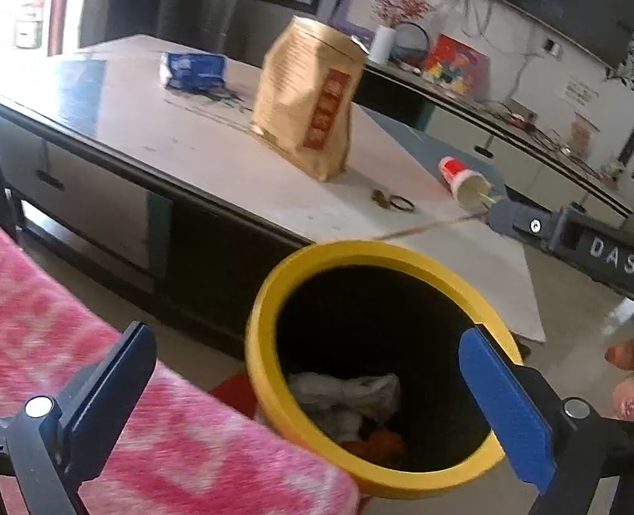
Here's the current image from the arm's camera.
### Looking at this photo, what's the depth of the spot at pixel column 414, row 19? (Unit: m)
1.722 m

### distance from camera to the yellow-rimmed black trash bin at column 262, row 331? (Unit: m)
0.294 m

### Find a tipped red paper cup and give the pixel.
column 463, row 183

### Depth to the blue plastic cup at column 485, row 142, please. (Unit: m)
Blue plastic cup not visible

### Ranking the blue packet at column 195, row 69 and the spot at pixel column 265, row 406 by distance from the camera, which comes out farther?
The blue packet at column 195, row 69

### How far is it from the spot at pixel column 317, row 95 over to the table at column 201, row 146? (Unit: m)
0.226 m

